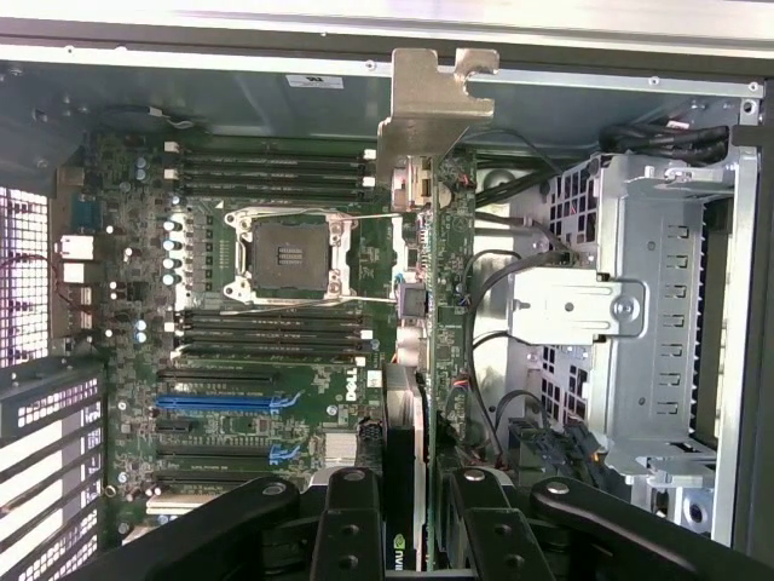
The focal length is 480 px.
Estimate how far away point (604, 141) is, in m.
0.34
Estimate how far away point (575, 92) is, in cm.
23.9
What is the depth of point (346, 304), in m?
0.37
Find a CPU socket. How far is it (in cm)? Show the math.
Pixel: (283, 254)
Edge pixels: (236, 256), (345, 256)
Size in pixels = 345 − 236 = 109 px
Physical size ≈ 8.5 cm
Depth = focal length × physical size ÷ size in pixels = 480 × 8.5 ÷ 109 = 37.4 cm
